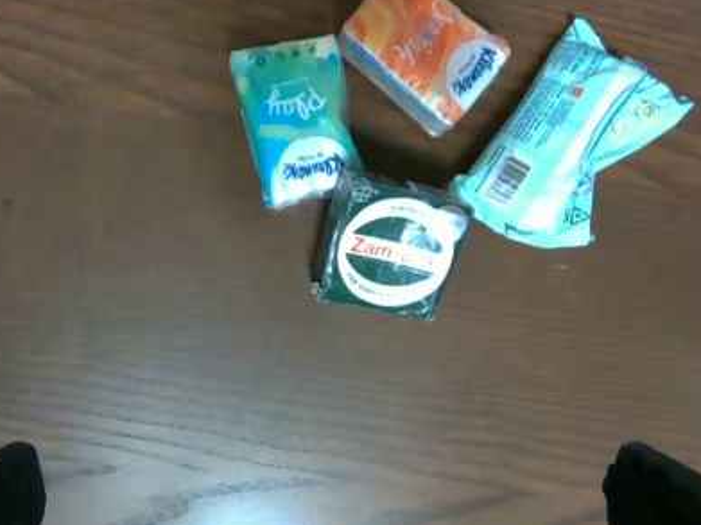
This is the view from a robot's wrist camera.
left shift needed to align gripper with the teal packet at (597, 108)? Answer: No.
Does the orange pack lie on the left-hand or right-hand side of the gripper? Answer: My answer: right.
how much further does the gripper need to advance to be level with the teal packet at (597, 108) Answer: 0.226 m in the pointing direction.
Please tell me if, in the camera image, the end effector must shift up or down to be aimed at the teal packet at (597, 108). Answer: The gripper should go up.
How far must I push the gripper forward so the fingertips line up with the orange pack? Answer: 0.230 m along the approach axis.
